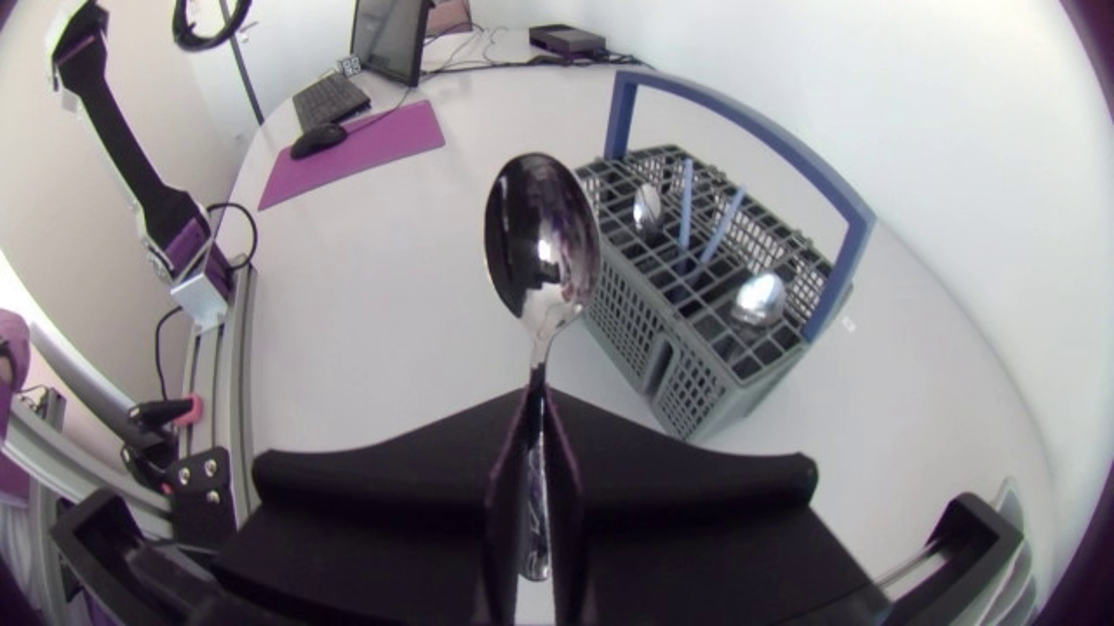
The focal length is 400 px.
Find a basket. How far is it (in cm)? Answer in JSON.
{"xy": [705, 364], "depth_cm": 20.8}
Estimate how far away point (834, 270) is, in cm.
16.9
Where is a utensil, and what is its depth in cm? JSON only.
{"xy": [648, 200], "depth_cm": 24.6}
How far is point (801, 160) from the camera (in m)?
0.164
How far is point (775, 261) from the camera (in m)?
0.244
